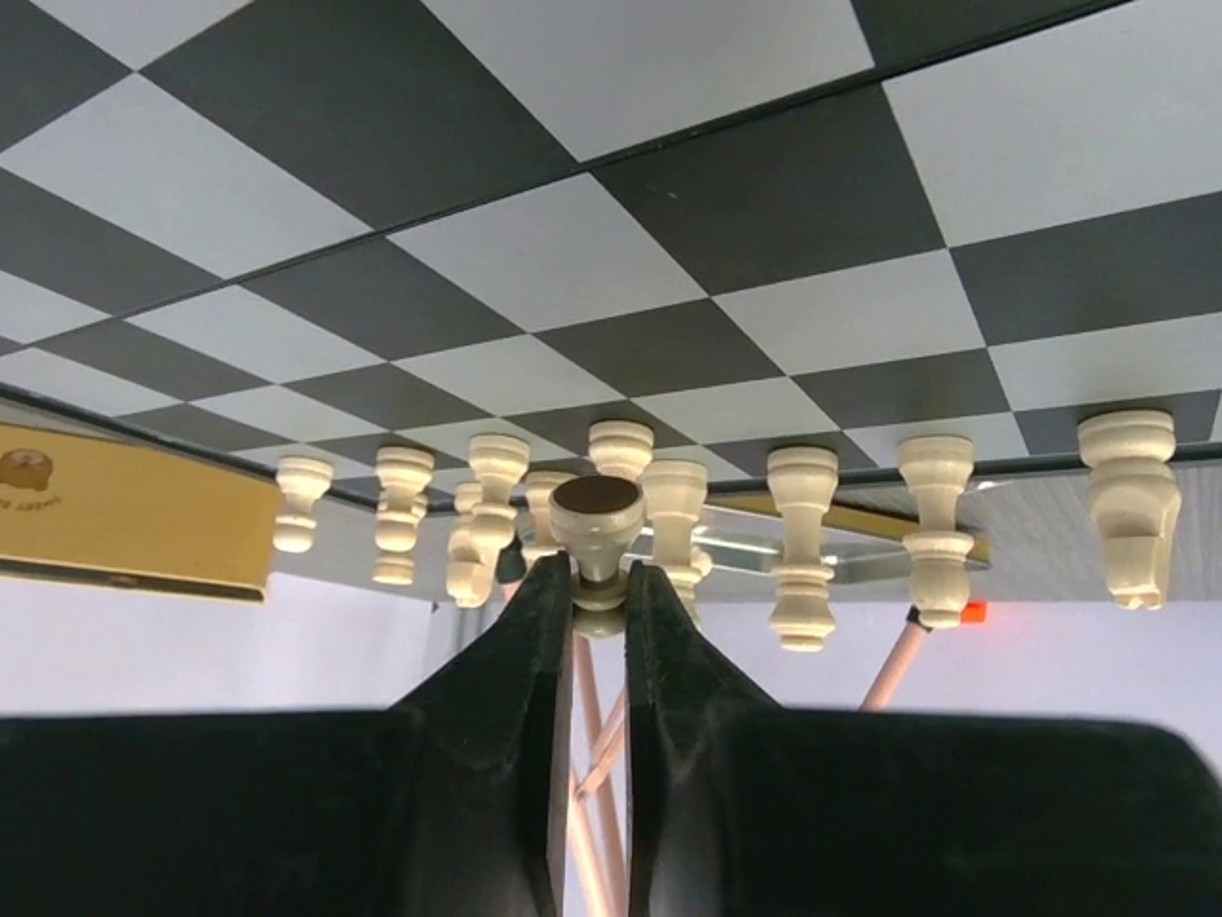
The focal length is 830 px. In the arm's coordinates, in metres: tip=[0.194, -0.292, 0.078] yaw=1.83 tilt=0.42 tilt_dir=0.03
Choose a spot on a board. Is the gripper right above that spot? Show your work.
Board: at (619, 268)
Going straight down, the gripper lands at: (612, 364)
Gap right in the image ≈ 0.001 m
Gap up in the image ≈ 0.038 m
Image right, in the arm's axes = (cos(yaw), sin(yaw)) = (cos(1.83), sin(1.83)) = (-0.256, 0.967)
Image up, in the arm's axes = (-sin(yaw), cos(yaw)) = (-0.967, -0.256)
Move = gap right * image right + gap up * image up = 0.001 * (-0.256, 0.967) + 0.038 * (-0.967, -0.256) = (-0.037, -0.009) m
Target = tip + move = (0.194, -0.292) + (-0.037, -0.009) = (0.157, -0.301) m
Length of the move = sqrt((-0.037)^2 + (-0.009)^2) = 0.038 m
Lined up (within 0.02 m)? 0.038 >= 0.02, so no
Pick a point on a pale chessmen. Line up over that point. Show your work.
Pale chessmen: at (938, 514)
Going straight down, the gripper lands at: (612, 364)
Gap right in the image ≈ 0.076 m
Gap up in the image ≈ -0.034 m
Image right, in the arm's axes = (cos(yaw), sin(yaw)) = (cos(1.83), sin(1.83)) = (-0.256, 0.967)
Image up, in the arm's axes = (-sin(yaw), cos(yaw)) = (-0.967, -0.256)
Move = gap right * image right + gap up * image up = 0.076 * (-0.256, 0.967) + (-0.034) * (-0.967, -0.256) = (0.013, 0.082) m
Target = tip + move = (0.194, -0.292) + (0.013, 0.082) = (0.207, -0.210) m
Length of the move = sqrt(0.013^2 + 0.082^2) = 0.083 m
Lined up already (within 0.02 m)? 0.083 >= 0.02, so no
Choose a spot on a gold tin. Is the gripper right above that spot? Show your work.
Gold tin: at (31, 507)
Going straight down, the gripper lands at: (612, 364)
Gap right in the image ≈ -0.220 m
Gap up in the image ≈ -0.160 m
Image right, in the arm's axes = (cos(yaw), sin(yaw)) = (cos(1.83), sin(1.83)) = (-0.256, 0.967)
Image up, in the arm's axes = (-sin(yaw), cos(yaw)) = (-0.967, -0.256)
Move = gap right * image right + gap up * image up = -0.220 * (-0.256, 0.967) + (-0.160) * (-0.967, -0.256) = (0.211, -0.172) m
Target = tip + move = (0.194, -0.292) + (0.211, -0.172) = (0.405, -0.464) m
Length of the move = sqrt(0.211^2 + (-0.172)^2) = 0.272 m
Lined up (within 0.02 m)? 0.272 >= 0.02, so no
